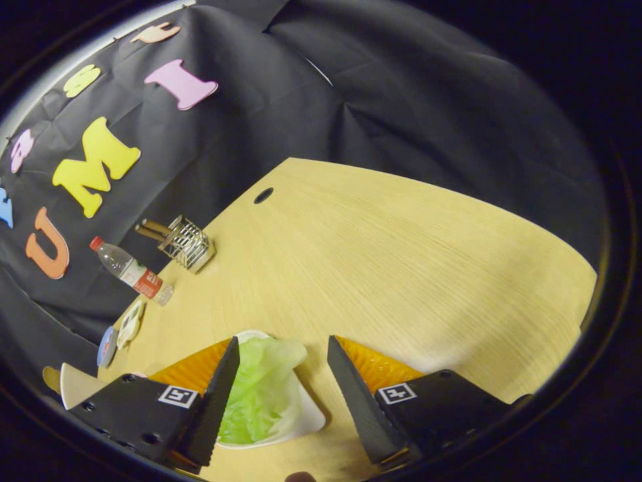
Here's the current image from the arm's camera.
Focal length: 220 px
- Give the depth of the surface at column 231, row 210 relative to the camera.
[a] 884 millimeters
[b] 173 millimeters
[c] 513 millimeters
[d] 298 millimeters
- [c] 513 millimeters
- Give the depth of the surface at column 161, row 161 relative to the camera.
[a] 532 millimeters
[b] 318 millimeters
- [a] 532 millimeters
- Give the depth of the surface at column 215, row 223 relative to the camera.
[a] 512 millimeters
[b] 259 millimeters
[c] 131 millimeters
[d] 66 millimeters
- [a] 512 millimeters
